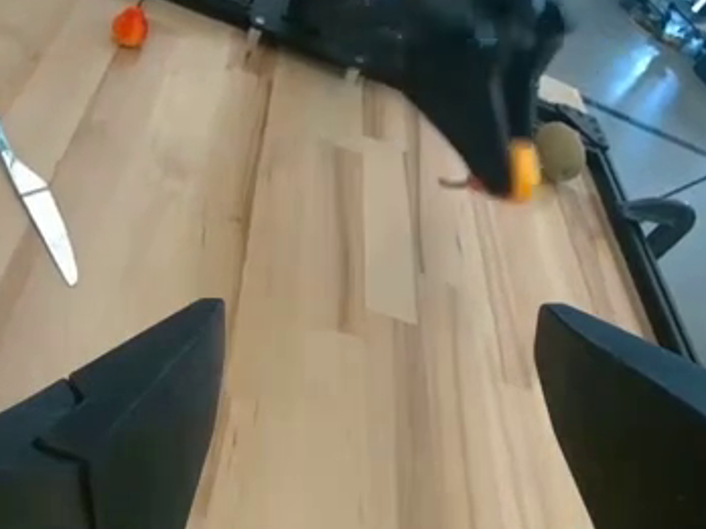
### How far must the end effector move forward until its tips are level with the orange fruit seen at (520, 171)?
about 22.1 centimeters

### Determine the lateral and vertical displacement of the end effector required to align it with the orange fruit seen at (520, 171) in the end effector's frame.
right by 8.4 centimeters and down by 4.0 centimeters

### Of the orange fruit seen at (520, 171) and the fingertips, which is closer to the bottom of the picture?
the fingertips

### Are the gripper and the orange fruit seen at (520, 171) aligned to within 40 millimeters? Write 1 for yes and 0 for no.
0

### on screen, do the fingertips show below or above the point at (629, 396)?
above

